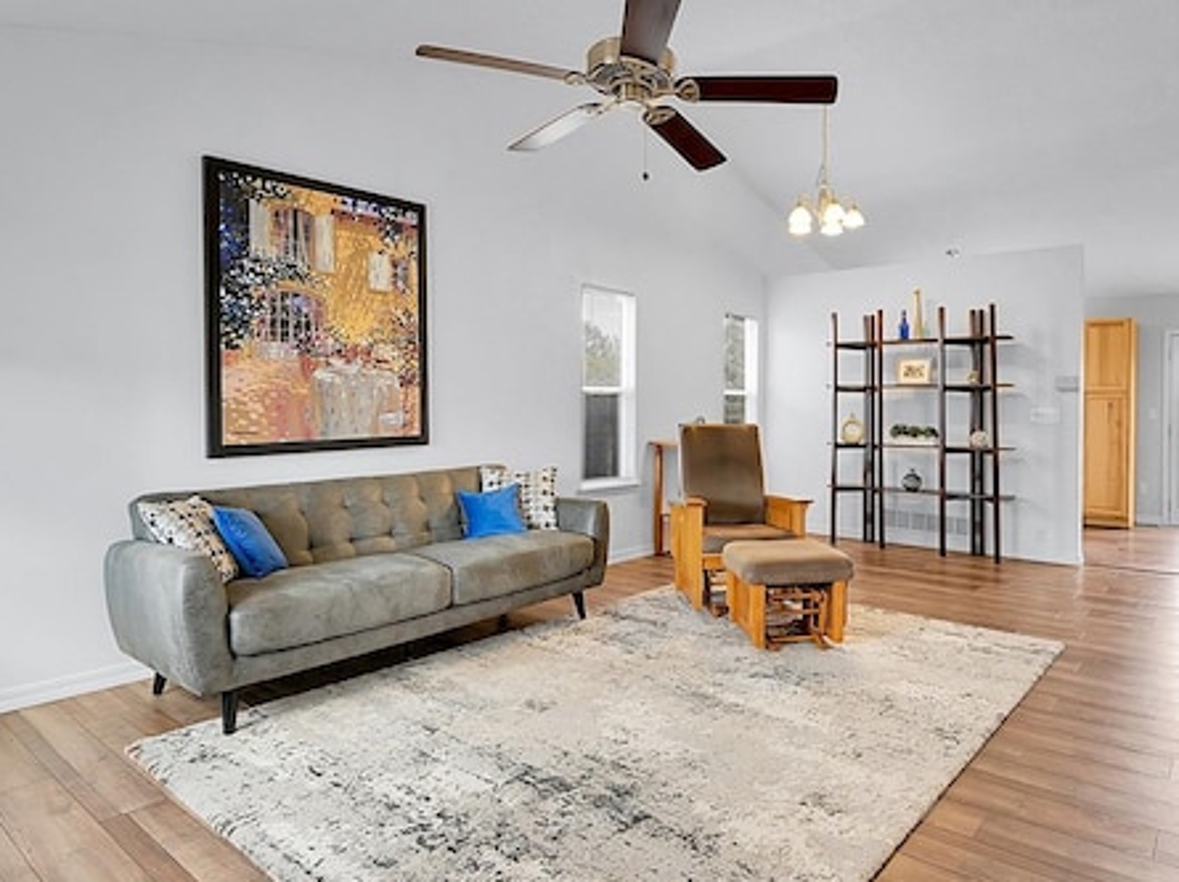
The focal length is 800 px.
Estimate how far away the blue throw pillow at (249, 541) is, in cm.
333.2
